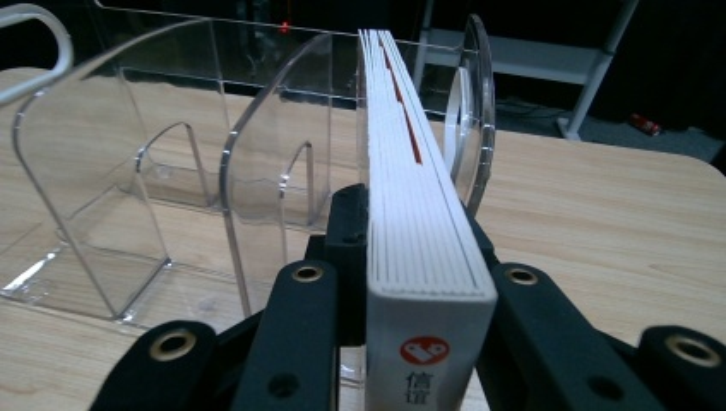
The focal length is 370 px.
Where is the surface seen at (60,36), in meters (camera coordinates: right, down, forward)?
(-0.176, -0.098, 0.216)

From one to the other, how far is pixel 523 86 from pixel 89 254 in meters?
2.108

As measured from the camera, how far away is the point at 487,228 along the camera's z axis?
0.280 metres

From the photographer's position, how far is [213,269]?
236 millimetres

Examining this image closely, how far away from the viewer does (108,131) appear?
0.172 meters

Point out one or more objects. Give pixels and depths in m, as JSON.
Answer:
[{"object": "white book", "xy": [423, 257], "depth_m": 0.062}]

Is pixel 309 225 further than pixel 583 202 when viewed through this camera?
No

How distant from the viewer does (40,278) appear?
223mm

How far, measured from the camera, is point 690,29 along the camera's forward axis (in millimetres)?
1583

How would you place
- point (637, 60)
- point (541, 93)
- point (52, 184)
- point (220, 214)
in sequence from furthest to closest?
point (541, 93), point (637, 60), point (220, 214), point (52, 184)

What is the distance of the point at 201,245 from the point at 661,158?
43.7 cm

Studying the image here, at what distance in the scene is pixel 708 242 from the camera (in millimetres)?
283

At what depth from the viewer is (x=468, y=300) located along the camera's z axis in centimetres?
5.6

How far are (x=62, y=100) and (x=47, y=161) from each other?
0.99 inches

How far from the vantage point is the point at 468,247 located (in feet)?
0.211

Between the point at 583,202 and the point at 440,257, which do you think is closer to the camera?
the point at 440,257

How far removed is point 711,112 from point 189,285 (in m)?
2.348

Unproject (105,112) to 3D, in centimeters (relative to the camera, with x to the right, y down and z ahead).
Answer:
(-11.8, -4.3, 16.9)
